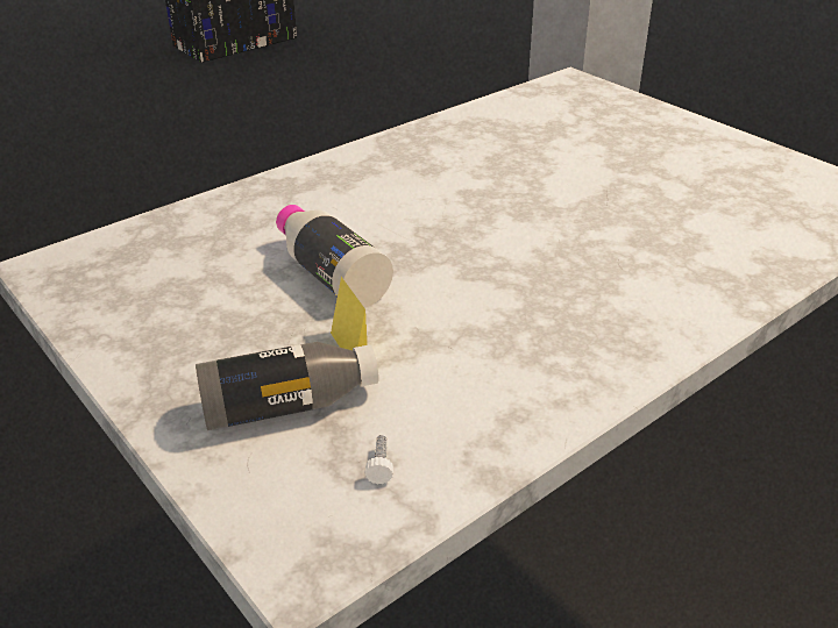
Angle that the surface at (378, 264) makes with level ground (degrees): 90°
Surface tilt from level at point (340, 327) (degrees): 76°
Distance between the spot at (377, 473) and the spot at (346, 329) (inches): 6.0 in
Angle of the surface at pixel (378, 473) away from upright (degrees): 0°
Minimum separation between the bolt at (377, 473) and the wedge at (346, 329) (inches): 3.6 in
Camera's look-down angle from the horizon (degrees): 36°
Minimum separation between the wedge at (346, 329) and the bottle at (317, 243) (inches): 0.7 in
